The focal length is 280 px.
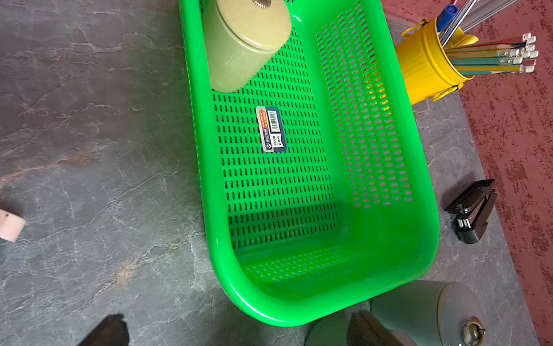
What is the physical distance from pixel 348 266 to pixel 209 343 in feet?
0.477

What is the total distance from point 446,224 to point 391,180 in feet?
0.840

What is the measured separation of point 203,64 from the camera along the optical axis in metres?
0.203

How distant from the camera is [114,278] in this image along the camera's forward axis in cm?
22.1

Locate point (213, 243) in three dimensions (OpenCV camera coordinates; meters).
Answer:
(-0.042, 0.043, 0.182)

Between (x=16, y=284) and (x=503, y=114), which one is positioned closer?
(x=16, y=284)

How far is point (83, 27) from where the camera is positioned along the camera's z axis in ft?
0.817

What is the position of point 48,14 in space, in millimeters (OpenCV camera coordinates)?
(-213, -139, 233)

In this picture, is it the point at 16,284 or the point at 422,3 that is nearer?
the point at 16,284

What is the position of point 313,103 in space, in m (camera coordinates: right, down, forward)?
(0.049, -0.091, 0.408)

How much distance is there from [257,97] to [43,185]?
23.9 centimetres

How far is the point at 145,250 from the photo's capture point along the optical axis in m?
0.240

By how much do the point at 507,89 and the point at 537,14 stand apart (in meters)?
0.139

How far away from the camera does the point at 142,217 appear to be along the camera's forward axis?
0.244 metres

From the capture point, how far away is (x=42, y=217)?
0.200 m

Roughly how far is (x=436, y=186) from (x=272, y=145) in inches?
13.80

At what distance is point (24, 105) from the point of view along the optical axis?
0.208m

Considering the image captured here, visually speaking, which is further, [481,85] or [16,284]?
[481,85]

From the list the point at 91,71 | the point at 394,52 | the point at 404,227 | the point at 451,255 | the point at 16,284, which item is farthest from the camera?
the point at 451,255

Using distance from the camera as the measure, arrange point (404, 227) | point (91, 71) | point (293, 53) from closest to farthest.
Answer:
point (91, 71) < point (404, 227) < point (293, 53)

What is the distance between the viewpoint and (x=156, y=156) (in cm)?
26.4

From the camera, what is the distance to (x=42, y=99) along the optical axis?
0.217 metres

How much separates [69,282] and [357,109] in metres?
0.355
